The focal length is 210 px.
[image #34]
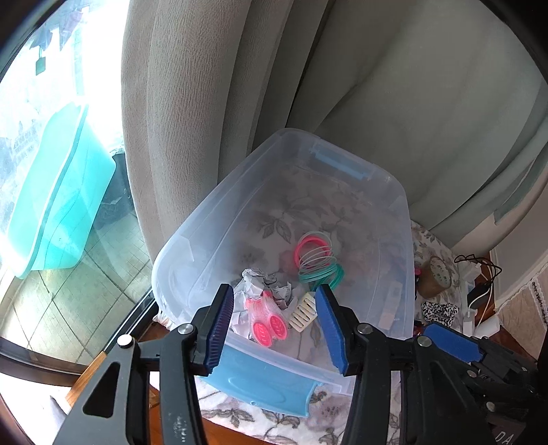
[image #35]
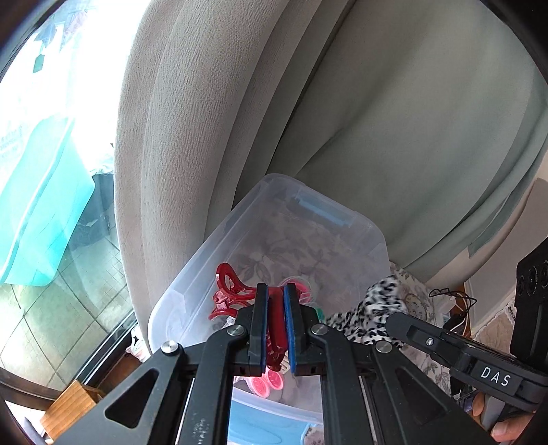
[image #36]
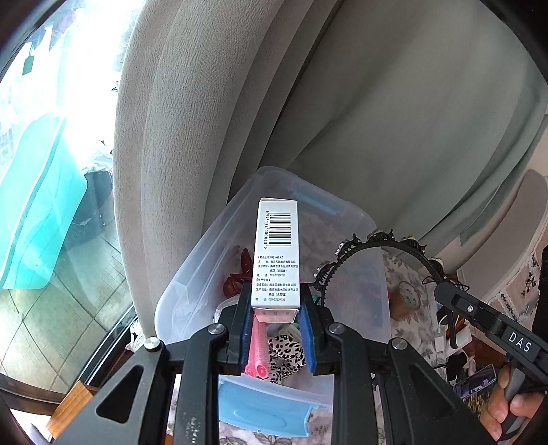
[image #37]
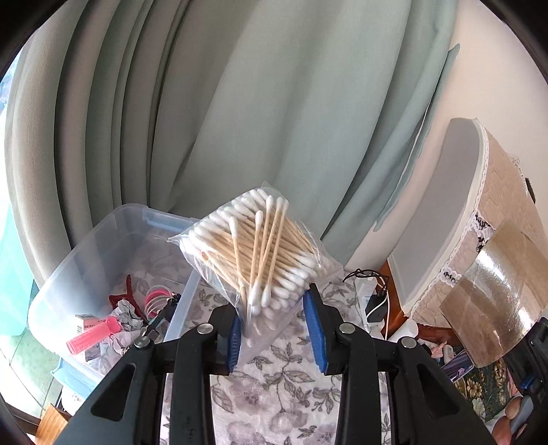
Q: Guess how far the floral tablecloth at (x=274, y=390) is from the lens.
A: 28.7 cm
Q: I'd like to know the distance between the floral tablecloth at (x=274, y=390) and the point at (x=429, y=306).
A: 38.4 cm
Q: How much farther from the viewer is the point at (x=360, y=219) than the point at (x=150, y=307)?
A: 15.8 cm
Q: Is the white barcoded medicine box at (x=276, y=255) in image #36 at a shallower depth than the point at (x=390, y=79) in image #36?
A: yes
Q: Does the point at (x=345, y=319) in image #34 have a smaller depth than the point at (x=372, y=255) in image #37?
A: yes
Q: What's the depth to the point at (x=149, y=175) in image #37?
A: 44.9 cm
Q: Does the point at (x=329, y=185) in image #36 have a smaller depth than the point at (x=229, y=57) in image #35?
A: no
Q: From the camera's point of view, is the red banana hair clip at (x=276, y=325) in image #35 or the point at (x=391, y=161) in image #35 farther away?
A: the point at (x=391, y=161) in image #35
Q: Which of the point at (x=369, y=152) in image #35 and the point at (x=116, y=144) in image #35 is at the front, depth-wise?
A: the point at (x=116, y=144) in image #35
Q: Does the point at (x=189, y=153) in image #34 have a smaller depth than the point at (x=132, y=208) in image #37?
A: yes
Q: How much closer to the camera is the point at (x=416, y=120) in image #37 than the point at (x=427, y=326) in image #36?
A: 11.0 cm
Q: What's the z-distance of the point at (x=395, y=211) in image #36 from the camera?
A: 44.6 cm
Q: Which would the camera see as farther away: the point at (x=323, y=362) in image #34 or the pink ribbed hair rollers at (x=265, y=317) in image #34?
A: the point at (x=323, y=362) in image #34
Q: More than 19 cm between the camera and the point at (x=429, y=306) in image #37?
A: yes
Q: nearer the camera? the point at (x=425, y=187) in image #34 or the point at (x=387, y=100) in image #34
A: the point at (x=387, y=100) in image #34
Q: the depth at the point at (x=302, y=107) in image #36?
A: 35.3 cm
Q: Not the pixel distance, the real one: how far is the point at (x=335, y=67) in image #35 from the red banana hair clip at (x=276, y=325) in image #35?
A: 42.9 cm
